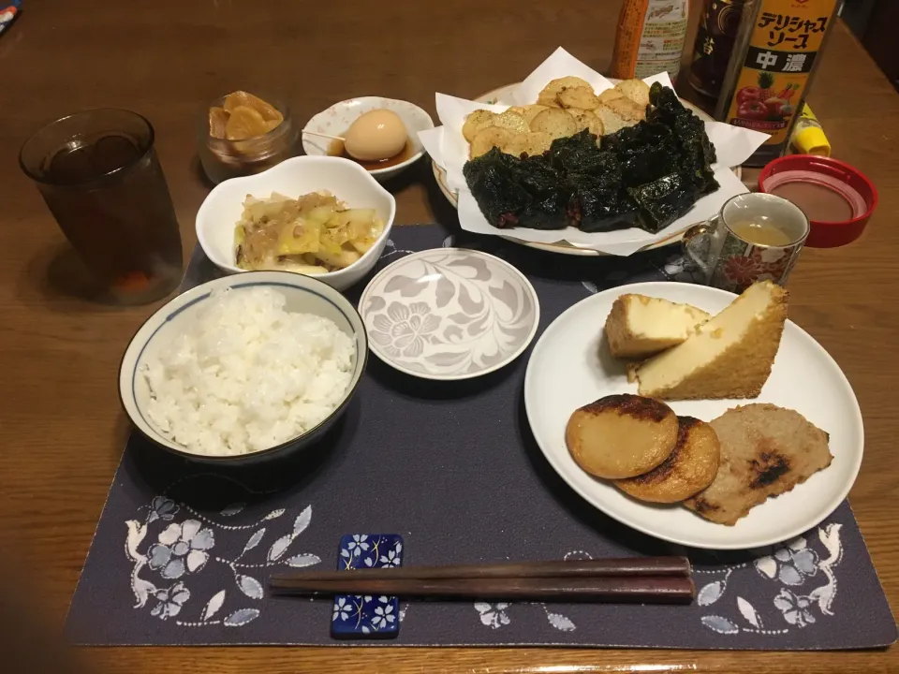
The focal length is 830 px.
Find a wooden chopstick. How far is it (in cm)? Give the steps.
Location: (509, 587)
Endpoints: (270, 583), (693, 591)
Span in pixels = sqrt((693 - 270)^2 + (591 - 583)^2) = 423 px
Actual span ≈ 20.2 cm
Distance = focal length * actual span / span in pixels = 830 * 20.2 / 423 = 39.6 cm
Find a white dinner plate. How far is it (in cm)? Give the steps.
Location: (788, 386)
Endpoints: (527, 372), (856, 470)
Span in pixels = sqrt((856 - 527)^2 + (470 - 372)^2) = 343 px
Actual span ≈ 19.0 cm
Distance = focal length * actual span / span in pixels = 830 * 19.0 / 343 = 46.0 cm
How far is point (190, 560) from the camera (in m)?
0.42
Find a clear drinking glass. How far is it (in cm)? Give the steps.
Location: (109, 199)
Endpoints: (66, 117), (159, 297)
Span in pixels = sqrt((159 - 66)^2 + (297 - 117)^2) = 203 px
Actual span ≈ 12.2 cm
Distance = focal length * actual span / span in pixels = 830 * 12.2 / 203 = 49.9 cm
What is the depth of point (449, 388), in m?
0.48
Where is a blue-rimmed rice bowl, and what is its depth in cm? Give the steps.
Location: (188, 309)
Endpoints: (119, 389), (359, 316)
Span in pixels = sqrt((359 - 119)^2 + (389 - 316)^2) = 251 px
Actual span ≈ 13.9 cm
Distance = focal length * actual span / span in pixels = 830 * 13.9 / 251 = 46.0 cm
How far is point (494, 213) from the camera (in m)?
0.54
